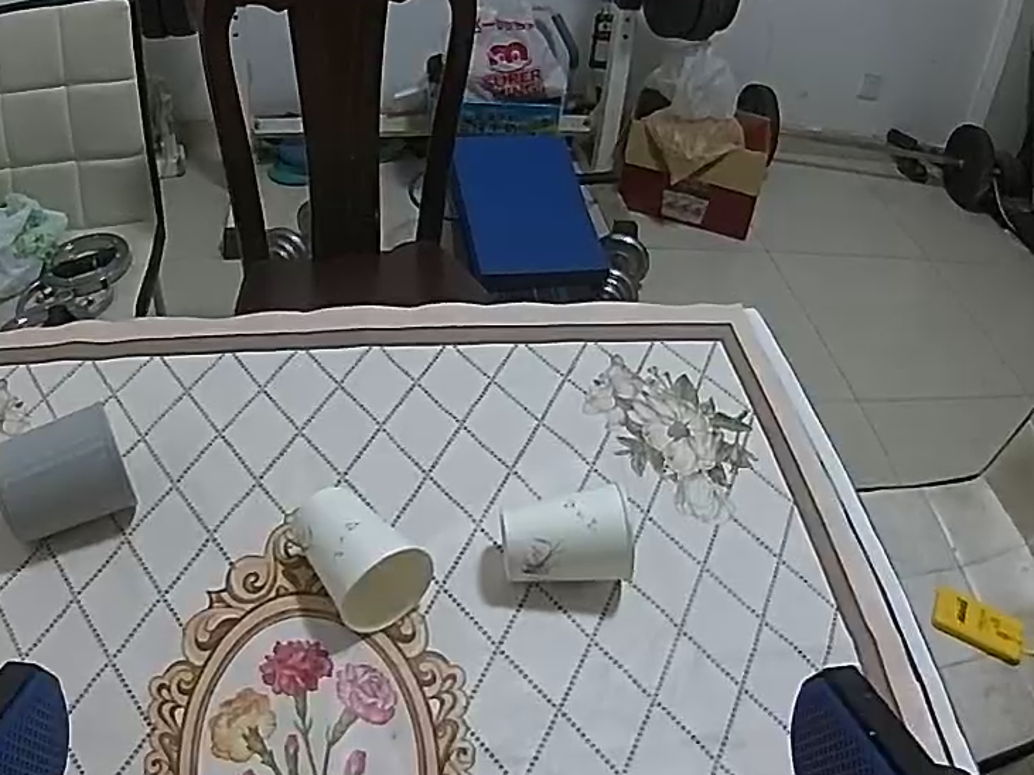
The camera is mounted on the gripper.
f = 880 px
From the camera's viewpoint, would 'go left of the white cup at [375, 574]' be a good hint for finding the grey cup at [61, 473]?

yes

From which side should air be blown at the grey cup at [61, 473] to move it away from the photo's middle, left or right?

right

